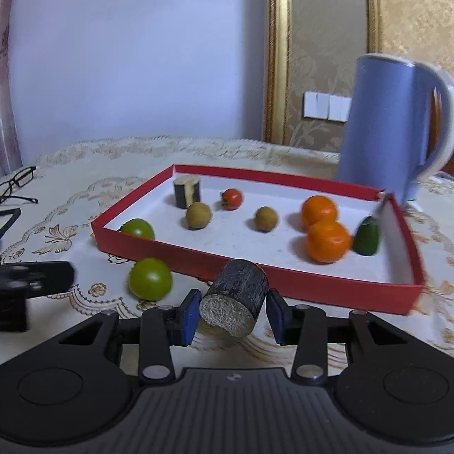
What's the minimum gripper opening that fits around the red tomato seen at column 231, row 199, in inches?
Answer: 1.0 inches
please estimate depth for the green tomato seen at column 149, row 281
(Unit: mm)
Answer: 189 millimeters
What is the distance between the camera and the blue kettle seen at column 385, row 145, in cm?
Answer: 31.0 centimeters
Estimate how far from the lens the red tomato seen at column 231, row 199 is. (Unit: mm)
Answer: 315 millimeters
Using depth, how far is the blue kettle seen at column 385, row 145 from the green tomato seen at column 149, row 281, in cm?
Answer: 34.2 centimeters
